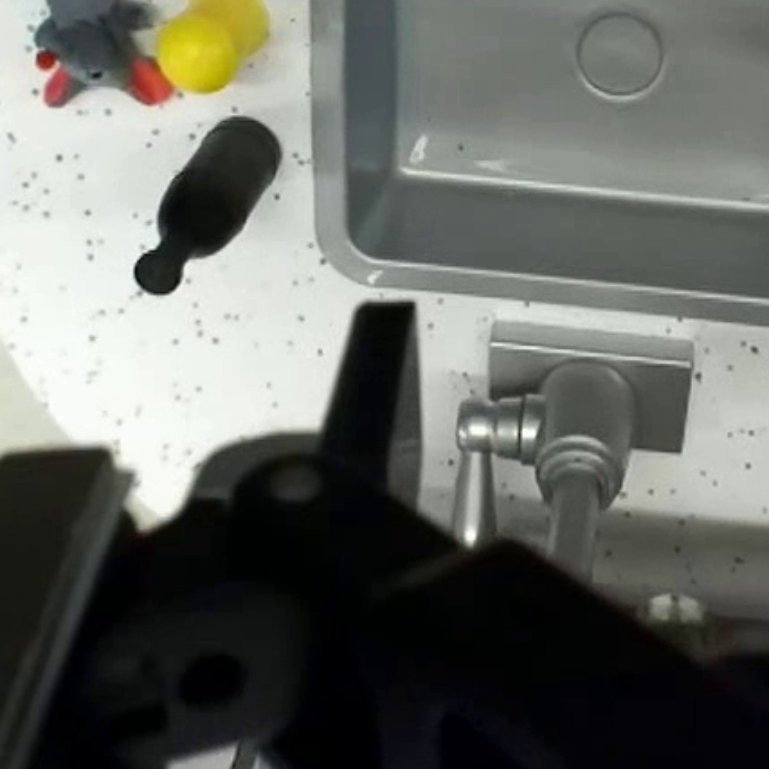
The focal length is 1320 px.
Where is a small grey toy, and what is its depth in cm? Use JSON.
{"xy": [92, 56], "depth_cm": 52.1}
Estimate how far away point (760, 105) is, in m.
0.61
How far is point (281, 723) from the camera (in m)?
0.12
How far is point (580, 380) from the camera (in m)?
0.57
